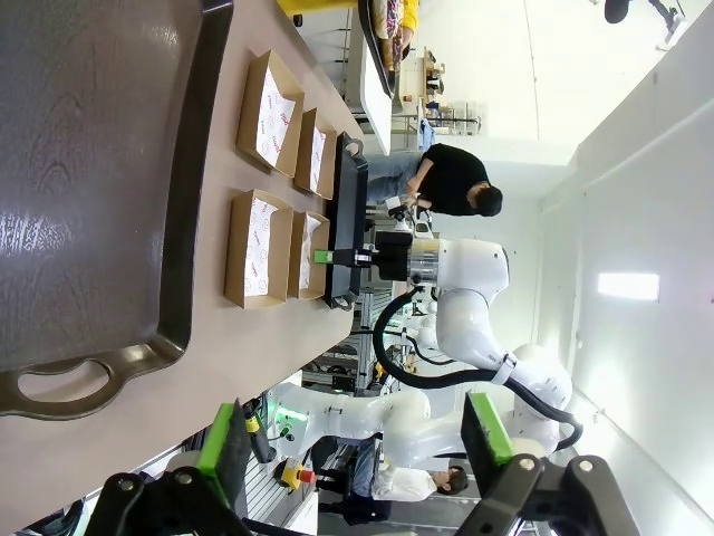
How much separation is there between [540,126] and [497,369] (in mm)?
4349

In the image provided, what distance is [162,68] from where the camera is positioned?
0.306 m

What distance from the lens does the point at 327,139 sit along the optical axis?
80.2cm

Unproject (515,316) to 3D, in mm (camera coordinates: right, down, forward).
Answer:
(1983, 534, 4761)

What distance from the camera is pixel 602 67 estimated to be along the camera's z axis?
3.616 meters

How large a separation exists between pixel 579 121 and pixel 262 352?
4668mm

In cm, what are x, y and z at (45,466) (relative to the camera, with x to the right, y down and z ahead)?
(-22.4, 13.8, 20.3)

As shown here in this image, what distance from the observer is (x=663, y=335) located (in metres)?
2.004

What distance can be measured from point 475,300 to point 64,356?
612mm

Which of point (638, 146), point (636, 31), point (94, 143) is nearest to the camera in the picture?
point (94, 143)

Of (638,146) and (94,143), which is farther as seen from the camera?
(638,146)

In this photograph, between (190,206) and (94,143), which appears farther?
(190,206)

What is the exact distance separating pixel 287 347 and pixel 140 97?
0.483 metres

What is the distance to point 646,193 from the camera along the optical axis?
2.330 meters

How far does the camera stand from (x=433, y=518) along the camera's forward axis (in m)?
3.281

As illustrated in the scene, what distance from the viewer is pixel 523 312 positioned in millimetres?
4731

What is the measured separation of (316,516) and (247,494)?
532mm

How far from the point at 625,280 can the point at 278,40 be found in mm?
3050

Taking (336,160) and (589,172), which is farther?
(589,172)

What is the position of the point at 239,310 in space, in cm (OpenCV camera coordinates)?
(-15.2, 4.8, 50.8)

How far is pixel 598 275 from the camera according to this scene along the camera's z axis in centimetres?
314.2

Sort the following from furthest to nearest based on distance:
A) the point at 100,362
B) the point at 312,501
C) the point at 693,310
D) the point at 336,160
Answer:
the point at 693,310 → the point at 312,501 → the point at 336,160 → the point at 100,362

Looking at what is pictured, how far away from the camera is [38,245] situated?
0.209 m
